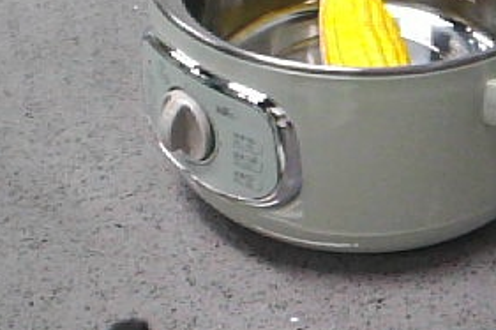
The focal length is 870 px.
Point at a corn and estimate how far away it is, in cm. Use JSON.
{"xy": [359, 34], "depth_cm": 49.4}
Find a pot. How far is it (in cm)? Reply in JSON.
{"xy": [371, 159], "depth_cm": 41.6}
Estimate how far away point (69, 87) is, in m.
0.62
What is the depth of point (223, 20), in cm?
53.5
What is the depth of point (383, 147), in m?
0.41
